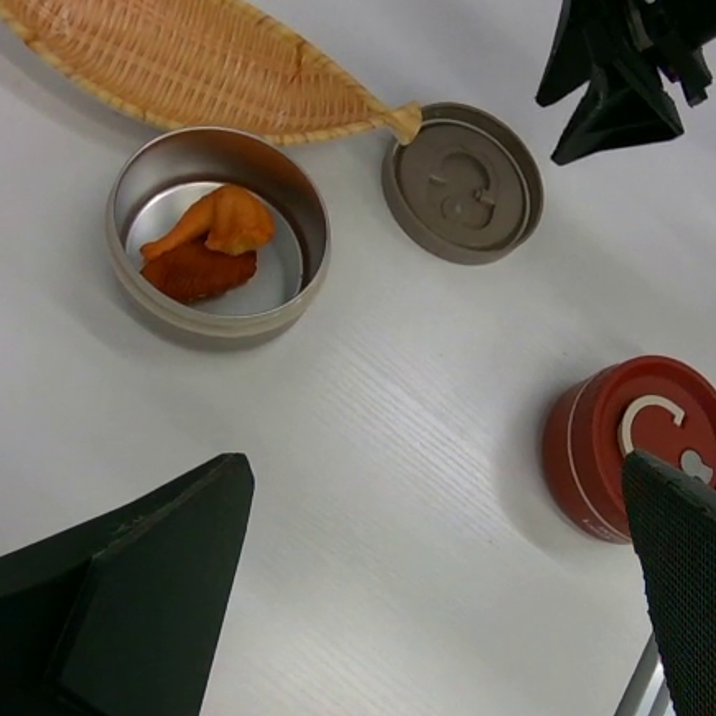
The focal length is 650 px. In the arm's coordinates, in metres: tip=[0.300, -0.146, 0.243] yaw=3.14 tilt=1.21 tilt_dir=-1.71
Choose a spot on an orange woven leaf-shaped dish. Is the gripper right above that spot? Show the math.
Orange woven leaf-shaped dish: at (175, 56)
Going straight down, the gripper lands at: (294, 543)
Gap right in the picture ≈ -0.094 m
Gap up in the picture ≈ 0.286 m
Picture right, in the arm's axes = (cos(yaw), sin(yaw)) = (cos(3.14), sin(3.14)) = (-1.000, 0.002)
Picture up, in the arm's axes = (-sin(yaw), cos(yaw)) = (-0.002, -1.000)
Move = gap right · picture right + gap up · picture up = -0.094 · (-1.000, 0.002) + 0.286 · (-0.002, -1.000) = (0.093, -0.286) m
Goal = tip + move = (0.300, -0.146) + (0.093, -0.286) = (0.393, -0.432) m
Distance to move = √(0.093² + (-0.286)²) = 0.301 m
Lined up (within 0.02 m)? 0.301 ≥ 0.02, so no
